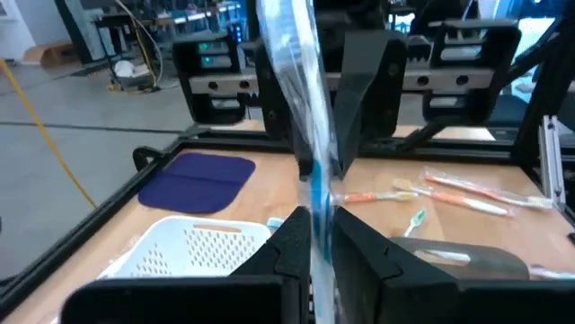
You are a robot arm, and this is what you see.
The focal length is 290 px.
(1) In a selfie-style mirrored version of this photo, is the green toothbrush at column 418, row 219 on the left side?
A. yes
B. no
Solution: A
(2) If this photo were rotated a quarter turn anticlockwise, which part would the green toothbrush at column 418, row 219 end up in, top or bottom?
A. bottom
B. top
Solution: B
